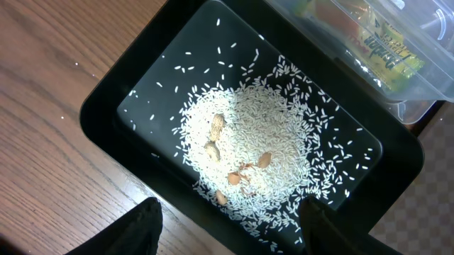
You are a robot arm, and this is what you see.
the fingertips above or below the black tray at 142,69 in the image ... below
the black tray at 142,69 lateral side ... left
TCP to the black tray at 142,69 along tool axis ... 15.9 cm
